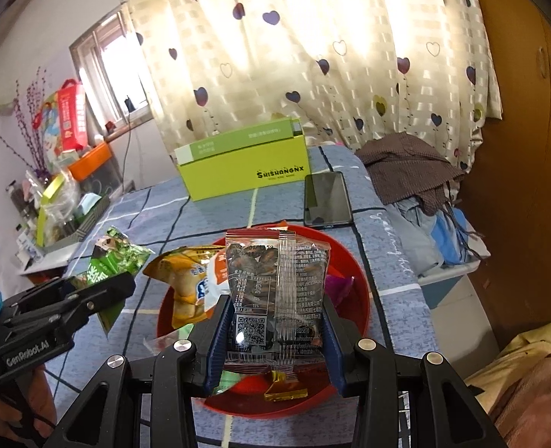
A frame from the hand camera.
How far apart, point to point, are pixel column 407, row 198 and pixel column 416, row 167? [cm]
Approximately 8.8 cm

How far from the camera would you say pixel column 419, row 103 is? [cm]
Approximately 61.9 cm

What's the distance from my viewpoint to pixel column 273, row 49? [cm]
Approximately 55.3 cm

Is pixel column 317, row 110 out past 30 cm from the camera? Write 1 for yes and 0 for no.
1

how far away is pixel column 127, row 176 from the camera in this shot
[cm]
Approximately 88.3 cm

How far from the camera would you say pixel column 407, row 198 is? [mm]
Approximately 537 mm

